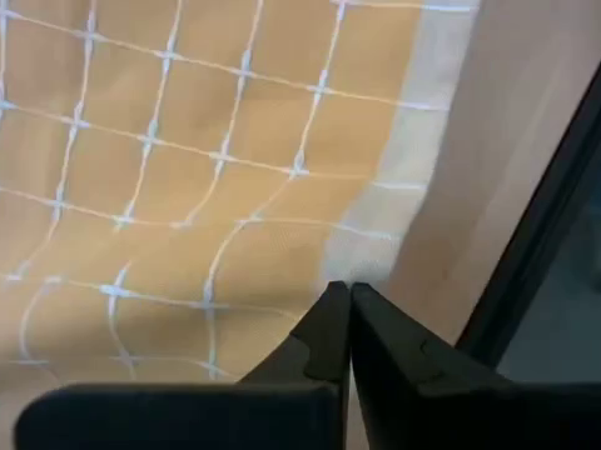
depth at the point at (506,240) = 16.6 centimetres
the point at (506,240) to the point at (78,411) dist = 16.8 centimetres
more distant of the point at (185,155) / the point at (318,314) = the point at (185,155)
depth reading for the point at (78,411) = 3.5 centimetres
